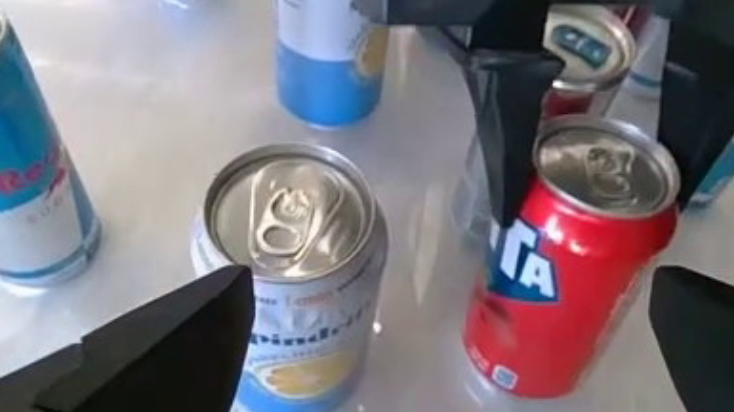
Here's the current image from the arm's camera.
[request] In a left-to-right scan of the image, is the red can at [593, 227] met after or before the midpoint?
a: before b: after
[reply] b
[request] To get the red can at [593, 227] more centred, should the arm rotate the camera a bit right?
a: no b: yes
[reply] b
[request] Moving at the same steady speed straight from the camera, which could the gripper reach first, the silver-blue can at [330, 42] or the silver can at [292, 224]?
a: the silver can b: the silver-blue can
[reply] a
